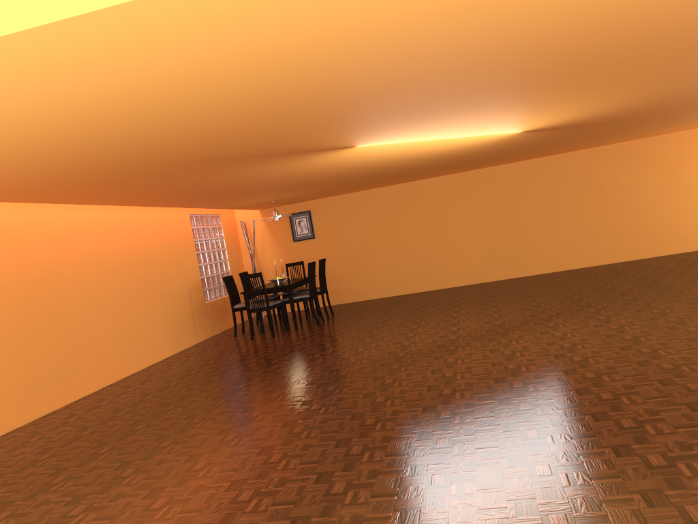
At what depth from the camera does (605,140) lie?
8.01 m

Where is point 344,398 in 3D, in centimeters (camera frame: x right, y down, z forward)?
(-3, 89, 396)

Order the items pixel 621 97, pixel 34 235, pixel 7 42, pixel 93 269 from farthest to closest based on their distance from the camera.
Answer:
pixel 93 269 > pixel 34 235 > pixel 621 97 > pixel 7 42

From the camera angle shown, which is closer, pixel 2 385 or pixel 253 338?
pixel 2 385

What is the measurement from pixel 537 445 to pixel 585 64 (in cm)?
195

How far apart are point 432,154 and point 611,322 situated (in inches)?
93.3

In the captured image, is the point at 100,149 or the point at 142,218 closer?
the point at 100,149

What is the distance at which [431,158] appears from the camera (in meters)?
6.49

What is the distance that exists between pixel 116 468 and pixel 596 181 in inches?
304

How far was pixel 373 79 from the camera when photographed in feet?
8.90

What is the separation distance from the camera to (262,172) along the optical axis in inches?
208

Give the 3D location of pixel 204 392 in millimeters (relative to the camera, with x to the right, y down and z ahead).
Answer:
(-1168, 1052, 4874)

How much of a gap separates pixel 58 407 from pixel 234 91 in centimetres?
393

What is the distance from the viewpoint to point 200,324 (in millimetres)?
8084

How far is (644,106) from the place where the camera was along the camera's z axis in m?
5.24

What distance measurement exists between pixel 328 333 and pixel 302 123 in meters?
3.80

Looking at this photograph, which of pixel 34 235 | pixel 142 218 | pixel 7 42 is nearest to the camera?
pixel 7 42

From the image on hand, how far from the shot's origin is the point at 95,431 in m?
4.22

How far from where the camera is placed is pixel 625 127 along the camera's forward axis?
21.9 feet

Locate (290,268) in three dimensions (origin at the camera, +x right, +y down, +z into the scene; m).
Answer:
(-0.88, 0.10, 9.11)

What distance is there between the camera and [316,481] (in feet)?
8.75

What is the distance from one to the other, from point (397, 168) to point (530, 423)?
14.6 ft

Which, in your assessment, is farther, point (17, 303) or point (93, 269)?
point (93, 269)
